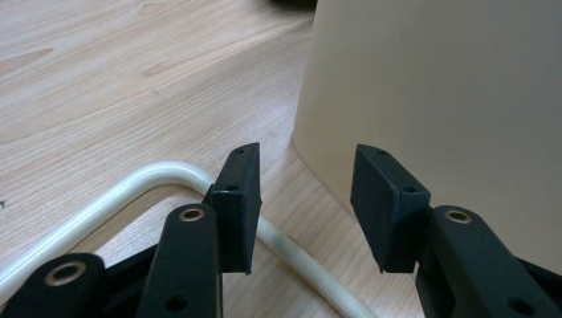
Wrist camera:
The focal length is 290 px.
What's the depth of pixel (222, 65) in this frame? I'd estimate 20.1 cm.
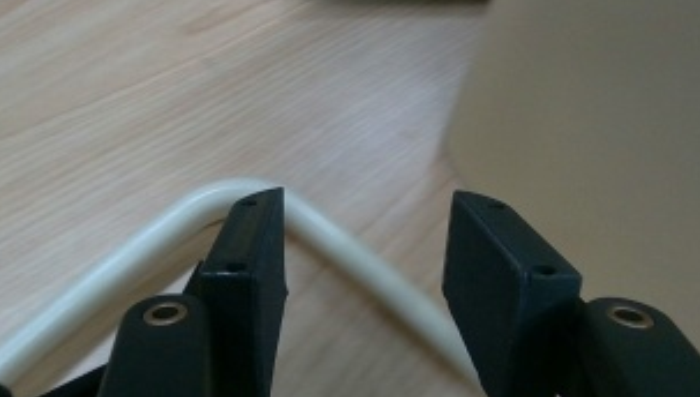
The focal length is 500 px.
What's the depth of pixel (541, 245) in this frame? I'd estimate 8.3 cm.
